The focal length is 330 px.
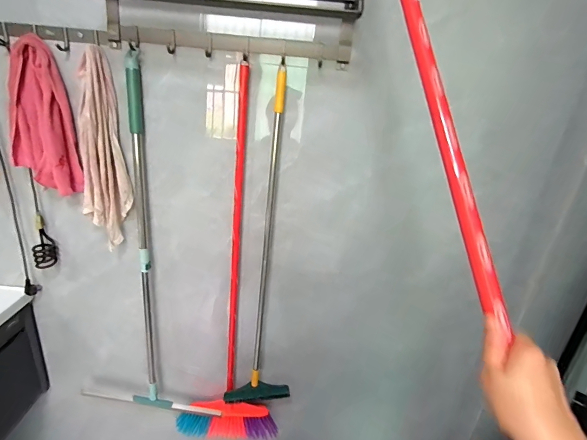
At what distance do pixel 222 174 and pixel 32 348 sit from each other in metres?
0.873

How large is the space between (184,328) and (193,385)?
21.5cm

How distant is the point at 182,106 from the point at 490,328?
2.702 feet

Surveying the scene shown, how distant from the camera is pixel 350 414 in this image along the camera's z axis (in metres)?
1.293

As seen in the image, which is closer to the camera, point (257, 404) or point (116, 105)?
point (116, 105)

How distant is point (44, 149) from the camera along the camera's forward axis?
0.834 m

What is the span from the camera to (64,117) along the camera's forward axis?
0.821 meters

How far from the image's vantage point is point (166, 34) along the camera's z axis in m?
0.795

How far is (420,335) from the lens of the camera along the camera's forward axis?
3.906 ft

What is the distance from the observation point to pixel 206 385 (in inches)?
44.03

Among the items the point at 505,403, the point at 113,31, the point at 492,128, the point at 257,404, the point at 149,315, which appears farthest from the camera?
the point at 257,404

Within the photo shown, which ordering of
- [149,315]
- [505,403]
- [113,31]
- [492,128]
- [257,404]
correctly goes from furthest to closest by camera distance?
[257,404] → [149,315] → [492,128] → [113,31] → [505,403]

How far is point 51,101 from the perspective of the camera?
2.595 feet

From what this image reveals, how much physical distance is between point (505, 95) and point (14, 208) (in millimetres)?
1310

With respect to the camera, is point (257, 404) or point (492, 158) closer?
point (492, 158)

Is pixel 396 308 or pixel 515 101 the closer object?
pixel 515 101

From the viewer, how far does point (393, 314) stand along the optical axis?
3.931ft

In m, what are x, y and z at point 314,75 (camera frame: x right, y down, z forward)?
(0.049, -0.359, 0.830)

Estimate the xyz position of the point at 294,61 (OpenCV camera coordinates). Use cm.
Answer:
(-0.1, -38.0, 80.1)

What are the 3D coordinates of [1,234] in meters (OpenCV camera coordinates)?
(-0.943, 0.047, 1.016)

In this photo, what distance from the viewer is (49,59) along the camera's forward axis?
0.776 m

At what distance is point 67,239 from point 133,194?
0.284 meters

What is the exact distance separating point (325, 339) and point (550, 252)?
0.751m
